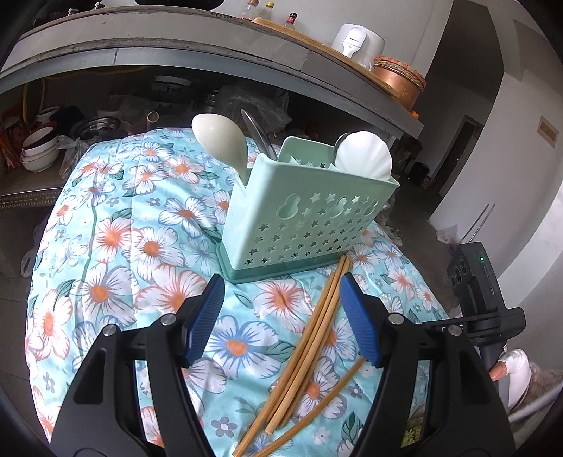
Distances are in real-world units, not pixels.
Pixel (142, 259) and pixel (400, 82) are 81cm apart.
From the lens, pixel (400, 82) is about 53cm away.
Pixel (125, 191) and pixel (466, 239) sit about 290cm from each other.
Comparing how far pixel (125, 191) and pixel (466, 239) are from the camera, the nearer is pixel (125, 191).
